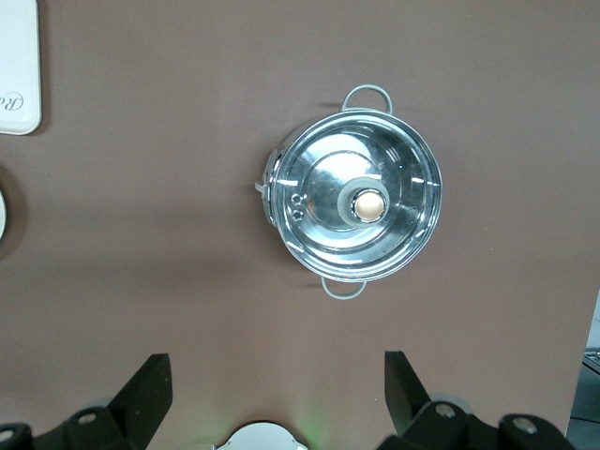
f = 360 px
Operator: Give me the depth of point [123, 231]. Give it in metres. Leave out the unit.
Robot: 0.606
Operator: Give me the depth of point [91, 76]. Give it in metres. Leave out the unit.
Robot: 0.553
Operator: Give me the depth of point [585, 226]. Give it in metres. Leave out the unit.
Robot: 0.694
